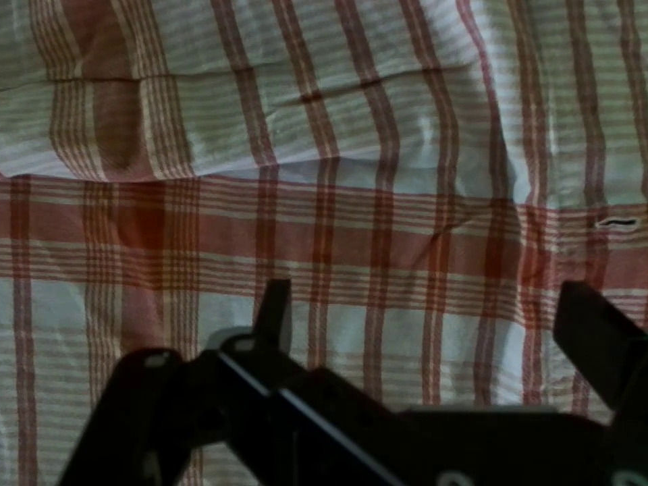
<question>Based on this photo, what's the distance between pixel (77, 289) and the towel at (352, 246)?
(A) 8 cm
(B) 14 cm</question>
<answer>(B) 14 cm</answer>
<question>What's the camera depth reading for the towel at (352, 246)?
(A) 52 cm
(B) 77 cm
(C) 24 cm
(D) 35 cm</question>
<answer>(C) 24 cm</answer>
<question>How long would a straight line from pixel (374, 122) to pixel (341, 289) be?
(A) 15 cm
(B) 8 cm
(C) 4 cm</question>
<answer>(B) 8 cm</answer>
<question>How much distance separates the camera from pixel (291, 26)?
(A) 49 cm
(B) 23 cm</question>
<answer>(B) 23 cm</answer>
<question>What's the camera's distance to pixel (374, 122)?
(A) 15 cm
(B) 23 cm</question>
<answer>(B) 23 cm</answer>
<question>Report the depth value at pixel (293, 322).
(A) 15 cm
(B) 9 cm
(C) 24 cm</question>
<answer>(C) 24 cm</answer>
